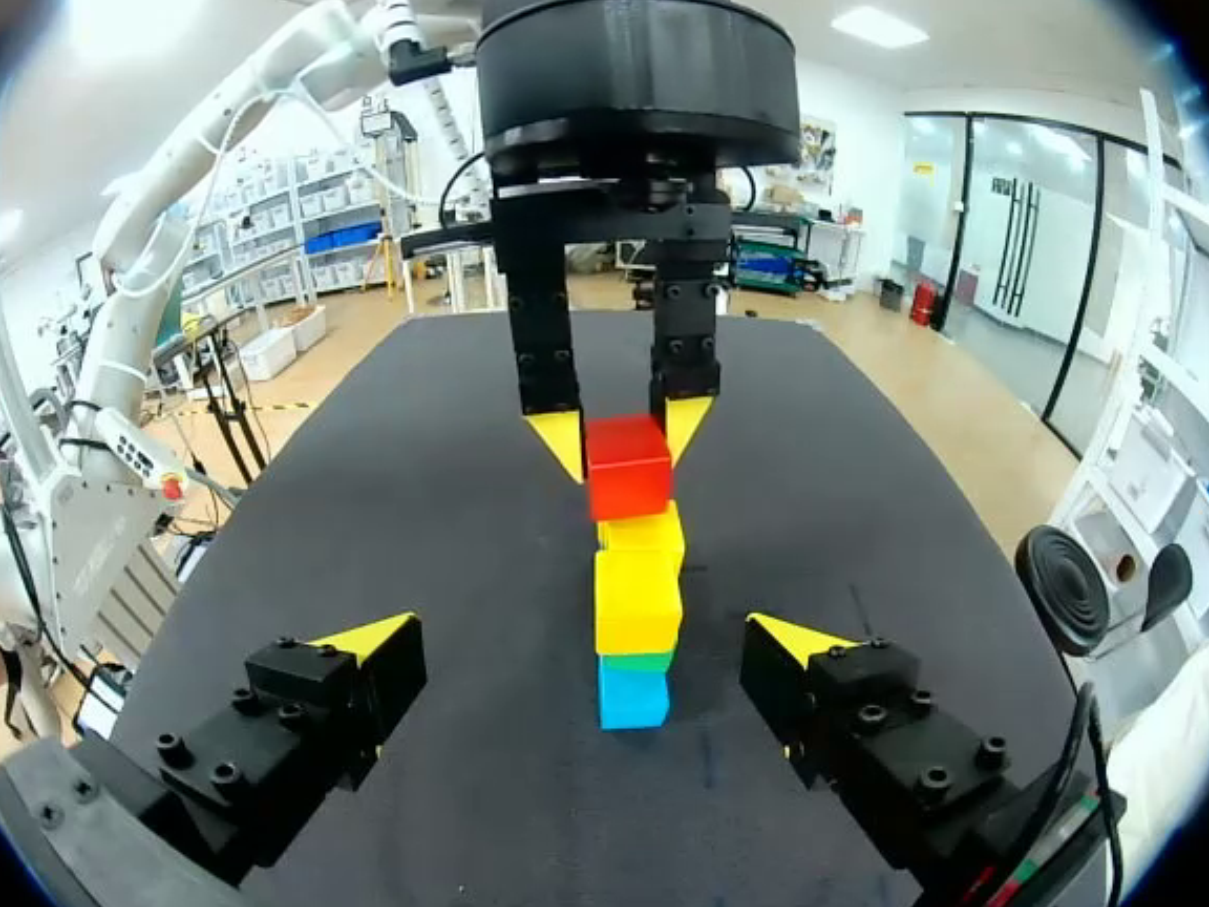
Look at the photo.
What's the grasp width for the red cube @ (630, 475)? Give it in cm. It measures about 3.1 cm.
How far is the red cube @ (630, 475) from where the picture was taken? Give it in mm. The camera is 168 mm from the red cube @ (630, 475).
